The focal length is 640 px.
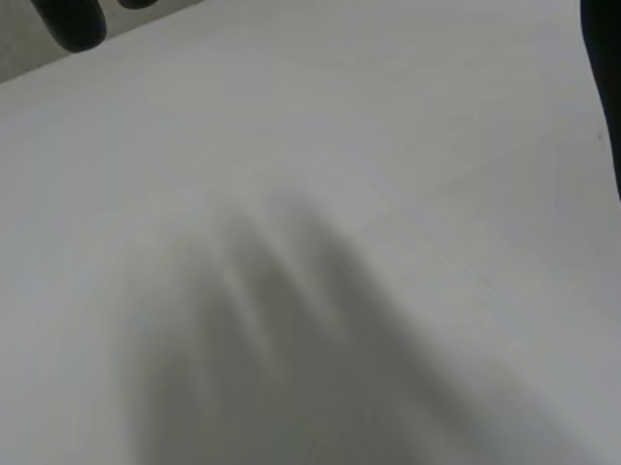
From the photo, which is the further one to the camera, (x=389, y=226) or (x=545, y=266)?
(x=389, y=226)

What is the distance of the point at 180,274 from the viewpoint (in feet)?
0.895

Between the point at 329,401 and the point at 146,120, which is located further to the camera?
the point at 146,120

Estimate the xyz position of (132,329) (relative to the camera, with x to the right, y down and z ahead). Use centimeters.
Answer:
(-7.0, 3.8, 25.3)

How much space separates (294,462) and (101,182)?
9.65 inches

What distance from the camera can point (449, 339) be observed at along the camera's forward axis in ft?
0.653

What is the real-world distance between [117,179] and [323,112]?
0.411ft

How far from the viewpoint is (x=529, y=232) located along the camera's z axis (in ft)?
0.747

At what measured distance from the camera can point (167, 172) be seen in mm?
358

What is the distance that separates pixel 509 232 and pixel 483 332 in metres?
0.050

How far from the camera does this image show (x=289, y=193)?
0.300 metres

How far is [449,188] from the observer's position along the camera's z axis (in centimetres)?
26.3

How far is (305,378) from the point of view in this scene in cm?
20.5

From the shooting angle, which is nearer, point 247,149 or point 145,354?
point 145,354

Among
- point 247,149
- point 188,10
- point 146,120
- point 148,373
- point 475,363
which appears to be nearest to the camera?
point 475,363

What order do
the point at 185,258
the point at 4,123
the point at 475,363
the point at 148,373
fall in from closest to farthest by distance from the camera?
the point at 475,363 → the point at 148,373 → the point at 185,258 → the point at 4,123

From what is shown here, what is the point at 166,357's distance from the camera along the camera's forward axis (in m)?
0.234

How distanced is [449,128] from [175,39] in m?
0.380

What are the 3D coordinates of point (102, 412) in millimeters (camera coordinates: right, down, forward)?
(-70, 61, 221)

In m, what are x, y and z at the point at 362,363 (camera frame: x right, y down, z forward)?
(0.016, 0.041, 0.203)

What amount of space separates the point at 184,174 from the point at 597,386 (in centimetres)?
24.2

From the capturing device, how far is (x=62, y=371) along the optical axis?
9.67 inches

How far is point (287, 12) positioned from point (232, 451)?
0.453 meters
